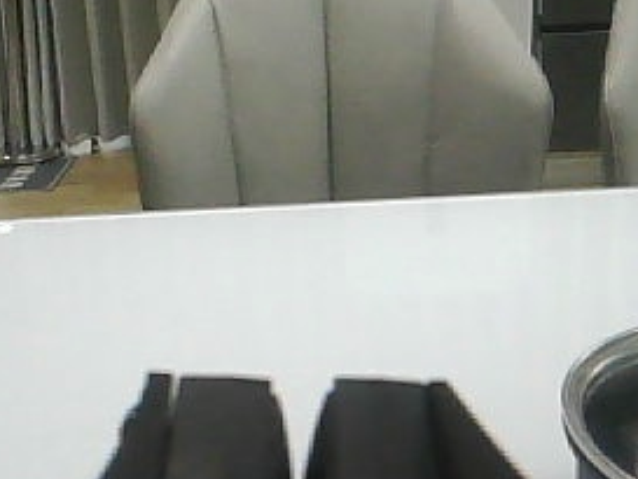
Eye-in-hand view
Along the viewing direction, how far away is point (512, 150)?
Approximately 1.297 metres.
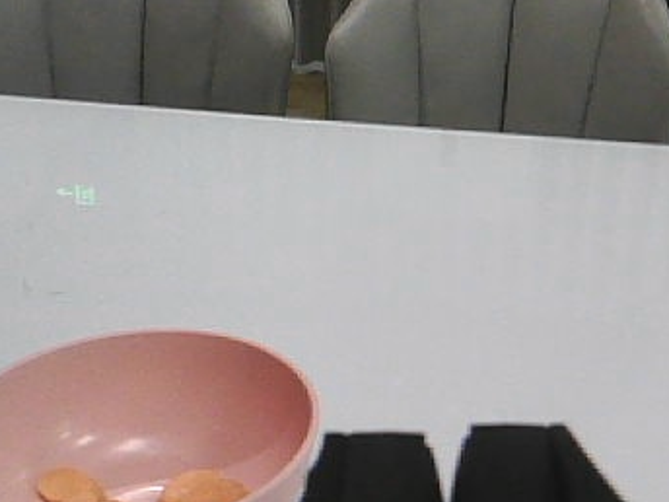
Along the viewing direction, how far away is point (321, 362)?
Approximately 0.512 metres.
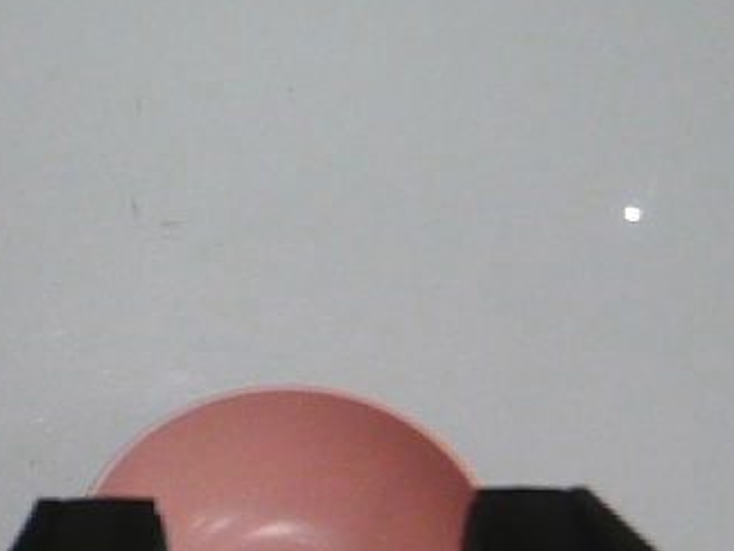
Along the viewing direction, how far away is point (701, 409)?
Approximately 0.474 metres.
